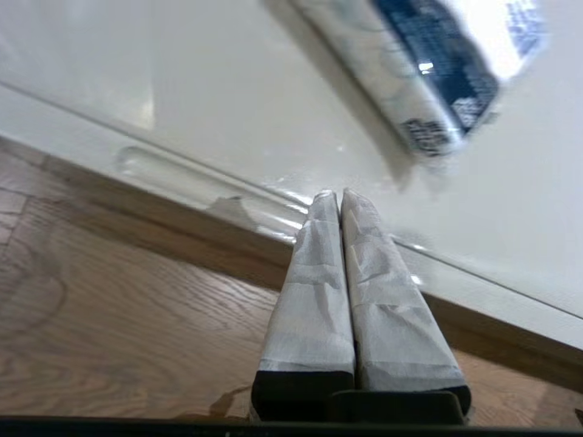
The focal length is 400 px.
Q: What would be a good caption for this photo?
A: A gripper with fabric-covered fingers points toward a blue and white package on a glossy white surface.
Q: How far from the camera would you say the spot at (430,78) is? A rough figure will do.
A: 0.16 m
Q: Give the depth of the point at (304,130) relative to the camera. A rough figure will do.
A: 0.19 m
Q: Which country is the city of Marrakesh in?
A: Marrakesh is in Morocco.
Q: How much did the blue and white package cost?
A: The photo can't show that
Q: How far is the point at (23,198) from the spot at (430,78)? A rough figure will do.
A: 0.74 m
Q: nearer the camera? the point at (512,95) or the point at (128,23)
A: the point at (128,23)
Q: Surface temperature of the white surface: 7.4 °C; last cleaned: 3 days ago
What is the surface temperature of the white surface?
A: 7.4 °C
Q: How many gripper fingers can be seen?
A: Two fingers
